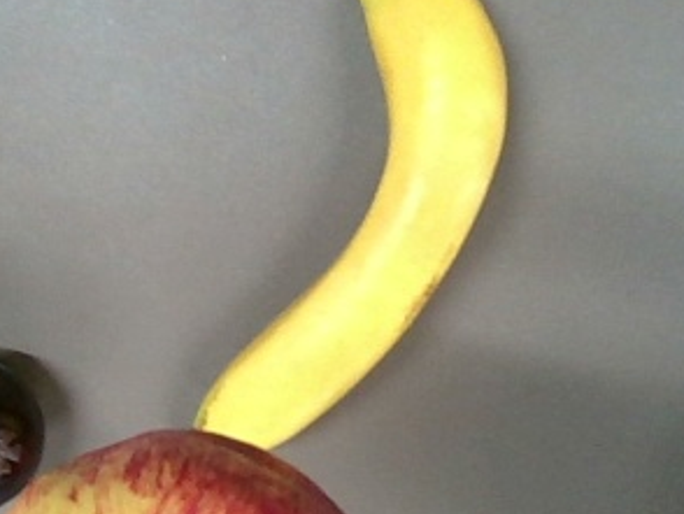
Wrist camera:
Check whether the distance from the camera to pixel (x=208, y=370) exceeds 27 cm.
Yep.
Pixel (x=438, y=489) — depth in cm? A rough figure will do.
Approx. 35 cm.
Pixel (x=24, y=59) is how far from the camera in cm? A rough figure will do.
Approx. 33 cm.
